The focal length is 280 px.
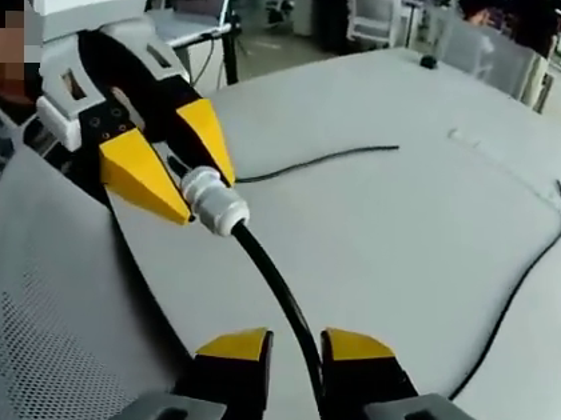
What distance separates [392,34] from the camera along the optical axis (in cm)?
210.7

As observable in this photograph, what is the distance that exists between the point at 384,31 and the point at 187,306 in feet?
9.010

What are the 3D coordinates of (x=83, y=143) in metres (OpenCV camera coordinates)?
(-0.087, -0.028, 0.100)

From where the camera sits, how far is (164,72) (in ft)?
0.427

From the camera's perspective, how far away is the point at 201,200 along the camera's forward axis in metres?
0.111

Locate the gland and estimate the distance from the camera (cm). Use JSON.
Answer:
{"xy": [214, 198], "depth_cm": 11.0}

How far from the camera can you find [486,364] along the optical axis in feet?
0.658

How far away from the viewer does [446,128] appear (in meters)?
0.505

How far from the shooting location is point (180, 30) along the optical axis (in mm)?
508

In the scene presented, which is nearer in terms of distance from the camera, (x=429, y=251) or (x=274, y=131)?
(x=429, y=251)

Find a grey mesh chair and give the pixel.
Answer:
(48,303)

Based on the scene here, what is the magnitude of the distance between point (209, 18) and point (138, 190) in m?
0.587

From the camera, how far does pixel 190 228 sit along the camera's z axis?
329 millimetres

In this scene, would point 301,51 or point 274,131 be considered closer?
point 274,131

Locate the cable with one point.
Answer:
(278,283)

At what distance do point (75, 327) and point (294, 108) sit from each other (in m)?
0.508

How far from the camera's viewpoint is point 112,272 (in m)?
0.281

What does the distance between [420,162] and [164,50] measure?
41.2 centimetres

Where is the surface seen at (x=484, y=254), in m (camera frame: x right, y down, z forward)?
(0.263, 0.061, 0.295)

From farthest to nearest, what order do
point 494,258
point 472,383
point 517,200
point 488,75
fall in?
point 488,75 → point 517,200 → point 494,258 → point 472,383
